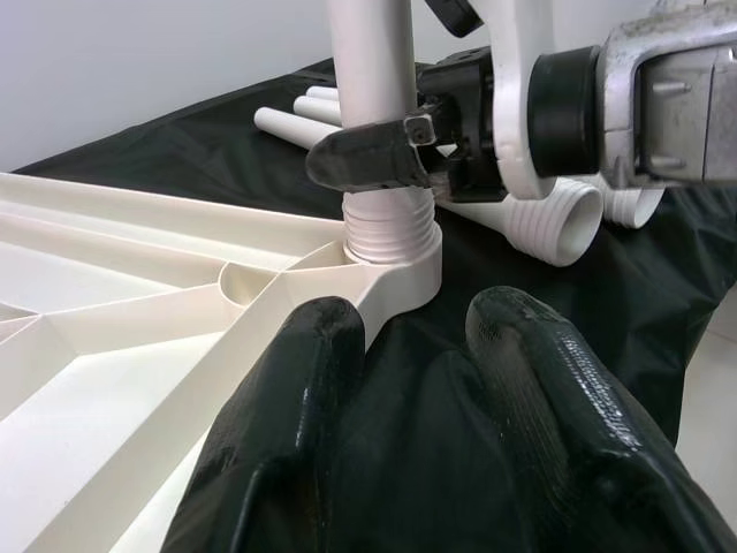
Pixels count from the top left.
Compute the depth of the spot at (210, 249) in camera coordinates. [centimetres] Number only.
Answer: 30.2
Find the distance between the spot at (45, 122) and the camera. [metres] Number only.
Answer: 0.516
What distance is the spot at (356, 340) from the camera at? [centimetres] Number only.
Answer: 9.1
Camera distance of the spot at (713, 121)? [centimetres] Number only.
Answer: 13.3
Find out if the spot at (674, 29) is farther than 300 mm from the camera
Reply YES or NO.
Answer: NO.
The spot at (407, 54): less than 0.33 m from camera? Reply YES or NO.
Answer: YES.
